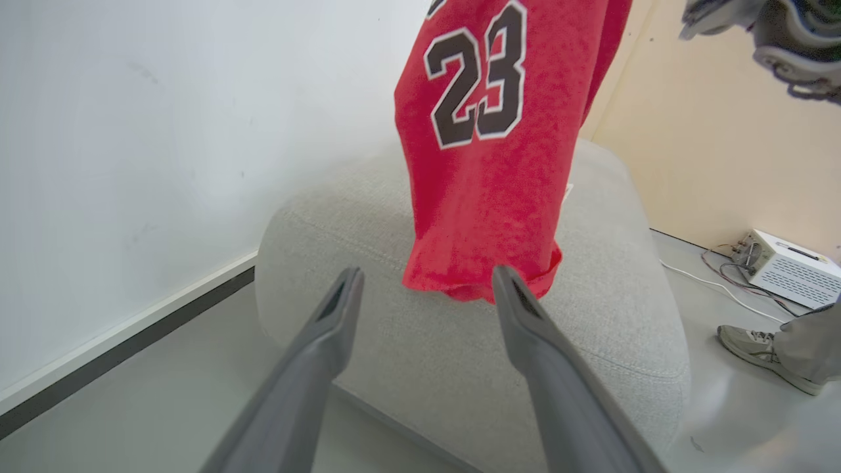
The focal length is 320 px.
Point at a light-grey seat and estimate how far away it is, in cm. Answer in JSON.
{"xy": [430, 375], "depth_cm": 35.8}
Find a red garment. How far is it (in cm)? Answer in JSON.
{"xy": [491, 115], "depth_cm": 21.7}
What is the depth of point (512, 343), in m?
0.087
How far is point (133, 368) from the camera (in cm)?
50.5
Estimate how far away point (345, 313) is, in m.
0.084
